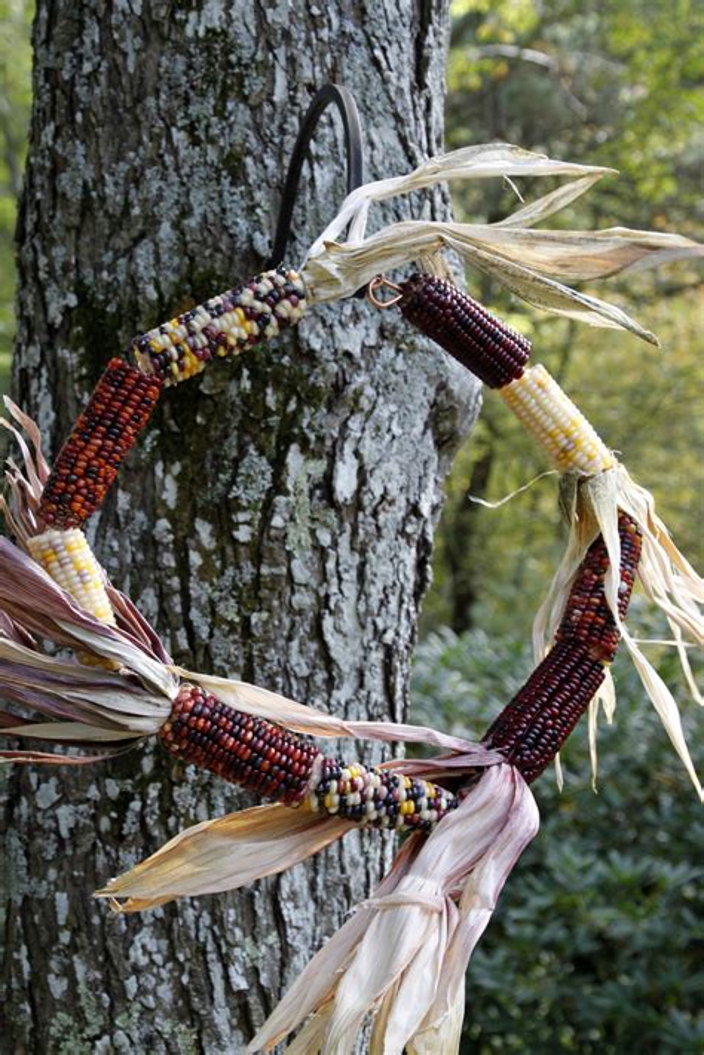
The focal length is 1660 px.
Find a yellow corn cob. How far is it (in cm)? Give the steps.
Pixel: (556, 423)
Endpoints: (517, 380), (600, 471)
Apparent size = sqrt((600 - 517)^2 + (471 - 380)^2) = 123 px
Physical size: about 8.5 cm
Distance from the camera = focal length * physical size / apparent size = 1660 * 8.5 / 123 = 114.7 cm
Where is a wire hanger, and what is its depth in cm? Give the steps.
Pixel: (300, 155)
Endpoints: (271, 266), (348, 92)
Apparent size = sqrt((348 - 271)^2 + (266 - 92)^2) = 190 px
Physical size: about 13.1 cm
Distance from the camera = focal length * physical size / apparent size = 1660 * 13.1 / 190 = 114.5 cm
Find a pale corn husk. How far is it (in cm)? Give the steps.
Pixel: (223, 855)
Endpoints: (98, 896), (357, 825)
Apparent size = sqrt((357 - 98)^2 + (896 - 825)^2) = 269 px
Physical size: about 16.9 cm
Distance from the camera = focal length * physical size / apparent size = 1660 * 16.9 / 269 = 104.3 cm
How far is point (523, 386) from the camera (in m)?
1.140
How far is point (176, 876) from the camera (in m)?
1.038
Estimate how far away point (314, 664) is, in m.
1.250
